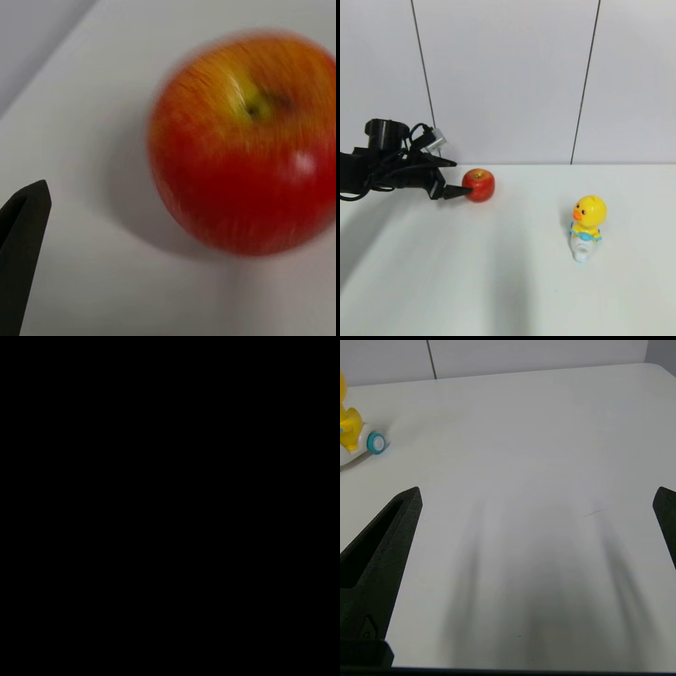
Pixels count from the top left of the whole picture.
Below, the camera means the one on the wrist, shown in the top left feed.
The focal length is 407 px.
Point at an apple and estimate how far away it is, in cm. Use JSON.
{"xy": [260, 143], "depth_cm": 13.4}
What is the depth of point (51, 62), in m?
0.260
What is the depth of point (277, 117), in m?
0.138
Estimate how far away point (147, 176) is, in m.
0.216
